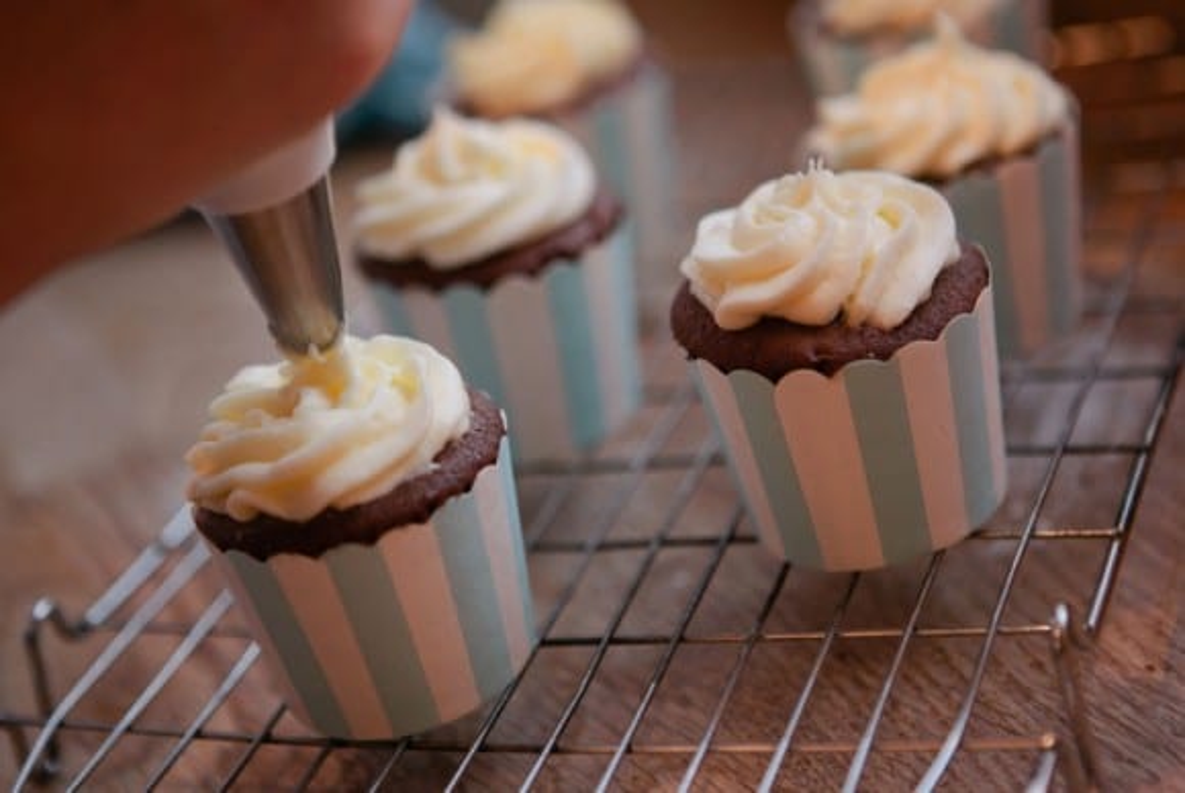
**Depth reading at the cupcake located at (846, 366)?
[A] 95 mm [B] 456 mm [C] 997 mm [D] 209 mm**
B

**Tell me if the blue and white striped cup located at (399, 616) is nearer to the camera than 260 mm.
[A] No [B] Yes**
A

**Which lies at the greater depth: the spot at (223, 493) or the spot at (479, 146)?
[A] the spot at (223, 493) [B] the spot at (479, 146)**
B

